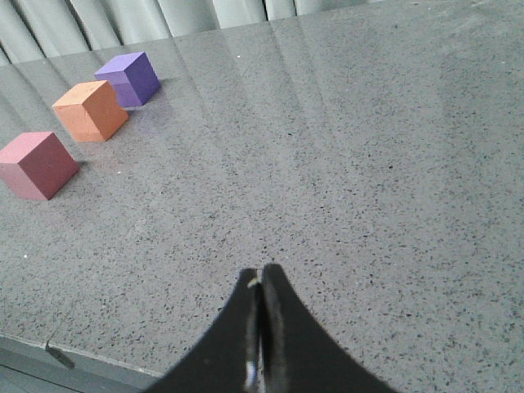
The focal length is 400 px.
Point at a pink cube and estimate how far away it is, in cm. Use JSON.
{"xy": [37, 165], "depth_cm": 47.1}
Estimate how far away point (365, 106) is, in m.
0.443
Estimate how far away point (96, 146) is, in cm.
55.9
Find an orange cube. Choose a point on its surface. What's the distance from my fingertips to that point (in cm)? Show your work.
Where the fingertips would meet: at (269, 297), depth ≈ 11.7 cm
Orange cube: at (88, 110), depth ≈ 53.6 cm
Ahead = object depth − fingertip depth = 53.6 − 11.7 = 41.9 cm
Right of the fingertips ≈ -22.9 cm
Down from the fingertips ≈ -13.3 cm
Distance = √(ahead² + right² + down²) = √(41.9² + (-22.9)² + (-13.3)²) = 49.6 cm
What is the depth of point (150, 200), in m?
0.427
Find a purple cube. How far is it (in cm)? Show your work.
Pixel: (129, 74)
Edge pixels: (113, 58), (149, 97)
Span in pixels = √((149 − 113)² + (97 − 58)²) = 53 px
Physical span ≈ 7.9 cm
Depth = focal length × physical span ÷ span in pixels = 400 × 7.9 ÷ 53 = 59.6 cm
